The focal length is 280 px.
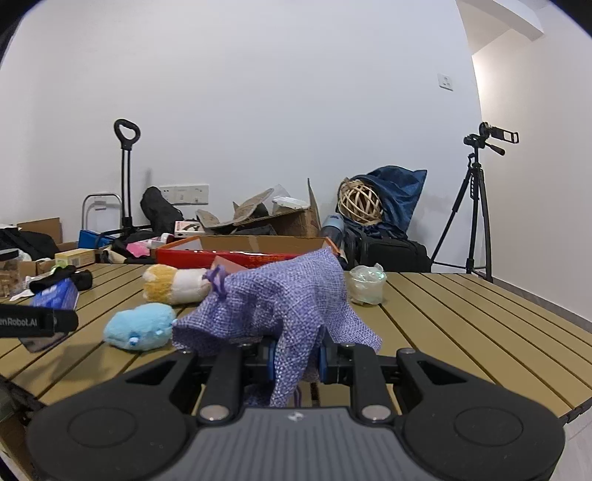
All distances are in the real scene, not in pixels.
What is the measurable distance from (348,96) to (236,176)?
64.8 cm

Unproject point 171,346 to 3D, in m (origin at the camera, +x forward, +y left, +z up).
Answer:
(0.265, 0.136, -0.085)

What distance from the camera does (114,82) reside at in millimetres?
998

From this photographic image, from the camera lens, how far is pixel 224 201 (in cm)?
119.3

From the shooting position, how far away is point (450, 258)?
4.040 feet

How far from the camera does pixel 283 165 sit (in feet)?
3.811

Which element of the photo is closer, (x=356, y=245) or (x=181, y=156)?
(x=356, y=245)

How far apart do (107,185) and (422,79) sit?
5.652 feet

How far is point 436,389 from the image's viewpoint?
6.1cm

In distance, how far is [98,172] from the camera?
1.122m

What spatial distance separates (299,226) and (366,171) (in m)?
0.556

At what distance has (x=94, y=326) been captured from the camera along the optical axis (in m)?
0.286

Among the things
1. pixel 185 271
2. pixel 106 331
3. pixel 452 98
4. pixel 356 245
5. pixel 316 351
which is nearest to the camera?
pixel 316 351

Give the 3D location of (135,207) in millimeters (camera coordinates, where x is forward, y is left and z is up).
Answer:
(1179, 807, 296)

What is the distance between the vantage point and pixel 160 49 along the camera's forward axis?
977 millimetres

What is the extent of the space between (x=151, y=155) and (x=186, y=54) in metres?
0.569

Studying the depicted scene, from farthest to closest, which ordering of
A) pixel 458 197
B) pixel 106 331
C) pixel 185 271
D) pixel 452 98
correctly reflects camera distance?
1. pixel 452 98
2. pixel 458 197
3. pixel 185 271
4. pixel 106 331

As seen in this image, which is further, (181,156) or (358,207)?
(181,156)

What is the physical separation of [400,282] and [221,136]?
3.357 feet

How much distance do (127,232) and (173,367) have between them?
103.5 cm

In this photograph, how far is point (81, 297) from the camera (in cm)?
38.2

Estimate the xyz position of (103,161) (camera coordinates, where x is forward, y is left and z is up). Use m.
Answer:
(1.111, 1.033, 0.561)

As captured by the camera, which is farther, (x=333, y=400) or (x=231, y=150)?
(x=231, y=150)
